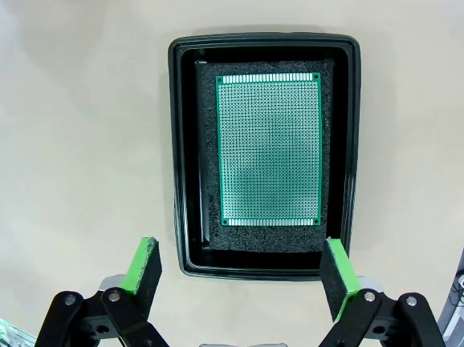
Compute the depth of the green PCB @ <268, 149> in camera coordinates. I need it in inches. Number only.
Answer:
8.6
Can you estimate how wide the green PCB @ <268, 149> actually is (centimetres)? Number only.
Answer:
7.8
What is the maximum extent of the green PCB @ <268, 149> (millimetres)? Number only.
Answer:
118
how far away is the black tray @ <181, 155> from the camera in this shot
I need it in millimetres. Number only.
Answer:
214
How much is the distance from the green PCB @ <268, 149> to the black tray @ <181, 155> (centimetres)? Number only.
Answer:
6.5
